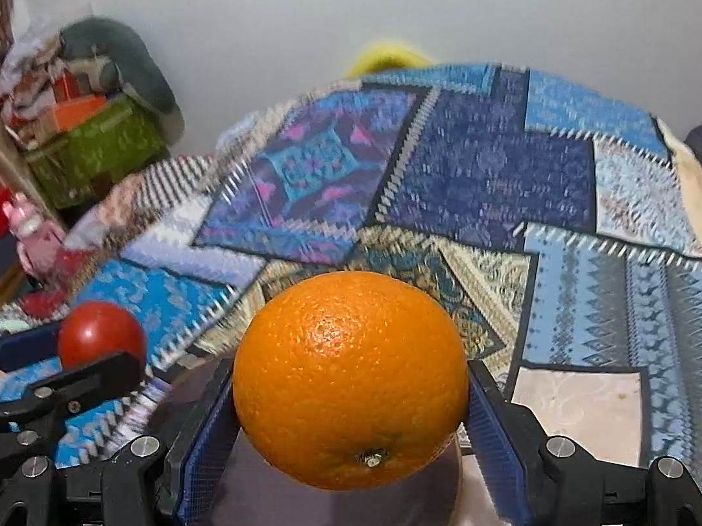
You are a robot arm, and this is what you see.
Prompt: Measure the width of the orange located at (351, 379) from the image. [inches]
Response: Just about 2.4in.

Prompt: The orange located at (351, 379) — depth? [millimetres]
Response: I'd say 88mm.

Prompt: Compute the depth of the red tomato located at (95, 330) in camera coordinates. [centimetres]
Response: I'd say 14.7cm.

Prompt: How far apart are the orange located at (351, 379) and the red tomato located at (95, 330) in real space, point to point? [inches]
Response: I get 4.9in.

